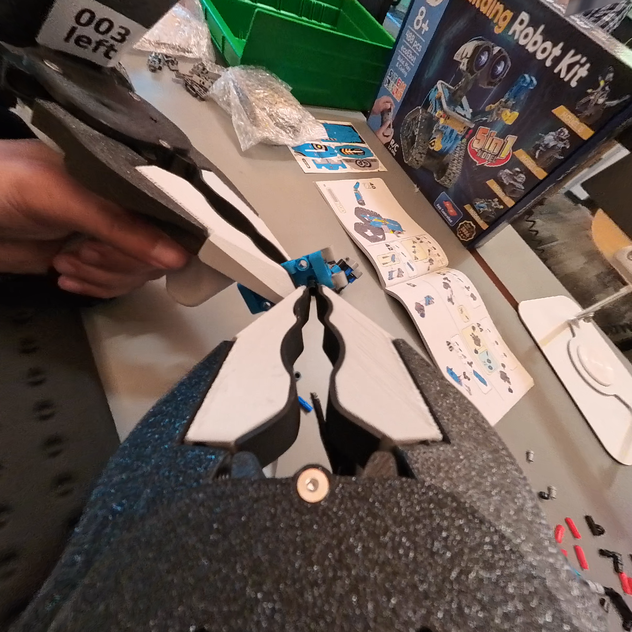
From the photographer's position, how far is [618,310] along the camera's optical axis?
6.660 ft

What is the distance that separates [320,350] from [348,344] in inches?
6.45

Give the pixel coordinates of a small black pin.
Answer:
(312, 283)

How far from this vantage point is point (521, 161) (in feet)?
1.072

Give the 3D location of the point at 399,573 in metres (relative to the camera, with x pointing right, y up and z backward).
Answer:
(0.013, -0.040, -0.041)

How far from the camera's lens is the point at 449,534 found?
45mm

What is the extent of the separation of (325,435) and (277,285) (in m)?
0.137

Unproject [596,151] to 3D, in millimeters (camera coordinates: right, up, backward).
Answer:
(309, 181, -292)

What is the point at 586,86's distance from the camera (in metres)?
0.262

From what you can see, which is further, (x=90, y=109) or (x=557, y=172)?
(x=557, y=172)

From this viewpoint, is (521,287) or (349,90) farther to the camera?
(349,90)

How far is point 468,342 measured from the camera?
320mm

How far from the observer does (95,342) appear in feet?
0.640

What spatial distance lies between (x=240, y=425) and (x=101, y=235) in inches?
4.82

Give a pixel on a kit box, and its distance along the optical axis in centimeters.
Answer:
(496, 119), 33.4 centimeters

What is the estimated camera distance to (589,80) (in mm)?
259

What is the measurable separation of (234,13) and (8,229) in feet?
1.902

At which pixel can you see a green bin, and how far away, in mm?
[307, 51], 389 mm

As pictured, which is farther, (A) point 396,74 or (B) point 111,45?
(A) point 396,74

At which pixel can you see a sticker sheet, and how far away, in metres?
[336, 150], 0.432 metres

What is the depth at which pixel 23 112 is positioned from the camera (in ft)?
0.387
